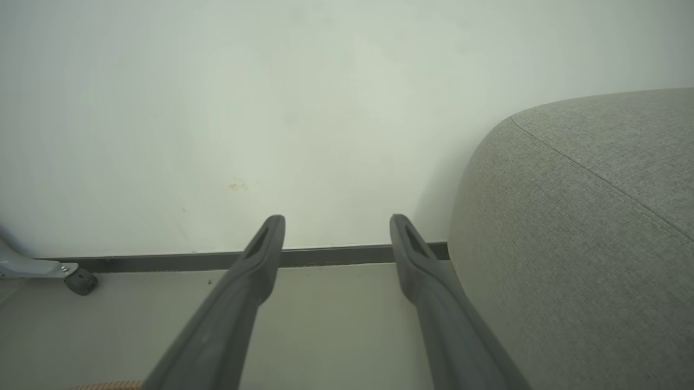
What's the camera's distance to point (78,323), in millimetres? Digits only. 494
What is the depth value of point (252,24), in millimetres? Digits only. 317
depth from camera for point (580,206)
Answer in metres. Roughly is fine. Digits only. 0.18
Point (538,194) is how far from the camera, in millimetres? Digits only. 217
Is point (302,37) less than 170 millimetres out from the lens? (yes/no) no
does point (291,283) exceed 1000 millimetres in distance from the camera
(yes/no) no
